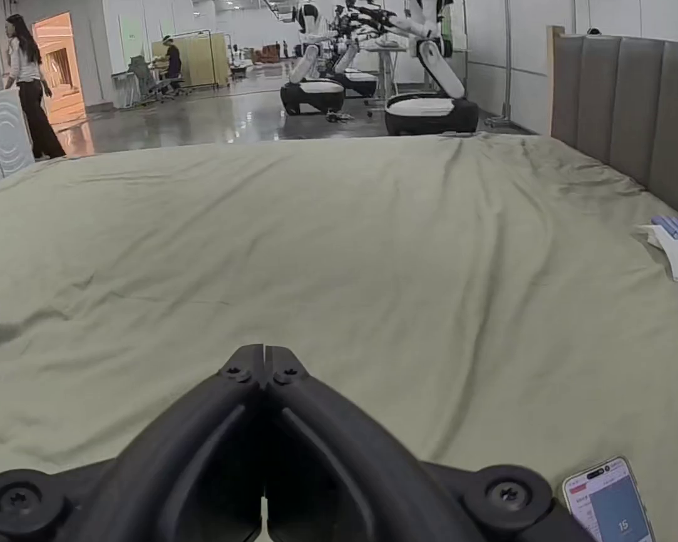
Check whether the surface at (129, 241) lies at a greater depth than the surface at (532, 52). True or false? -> False.
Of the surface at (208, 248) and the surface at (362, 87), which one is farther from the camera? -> The surface at (362, 87).
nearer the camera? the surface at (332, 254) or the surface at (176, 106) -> The surface at (332, 254).
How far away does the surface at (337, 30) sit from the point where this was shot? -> 3.29 m.
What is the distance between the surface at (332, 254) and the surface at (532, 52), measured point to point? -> 3.14 m.
